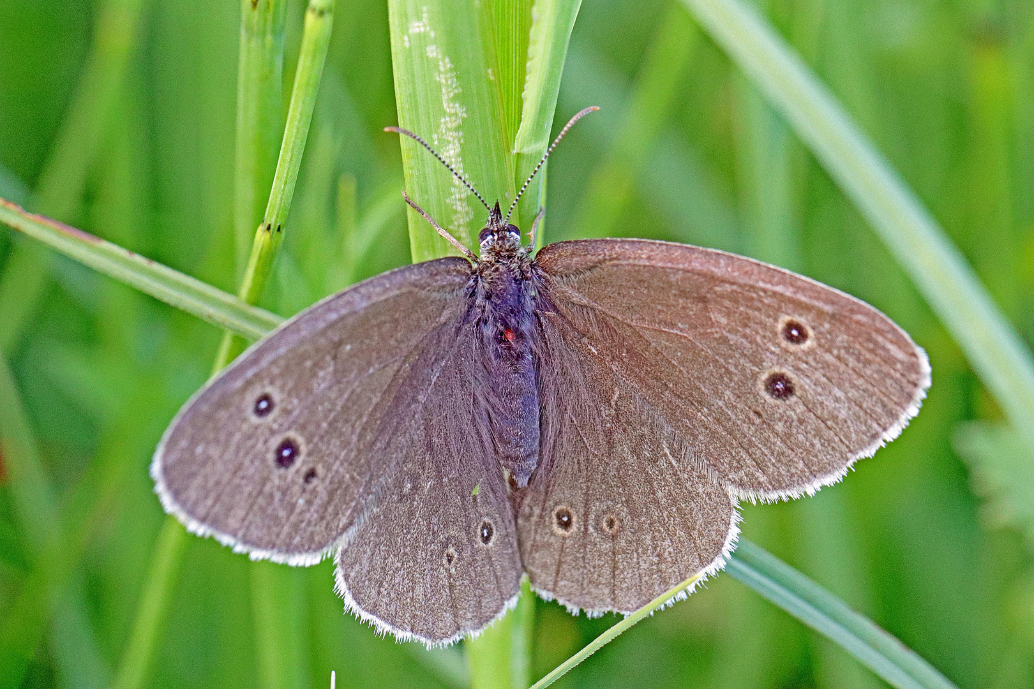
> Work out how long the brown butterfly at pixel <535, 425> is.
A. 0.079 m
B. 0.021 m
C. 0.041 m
C
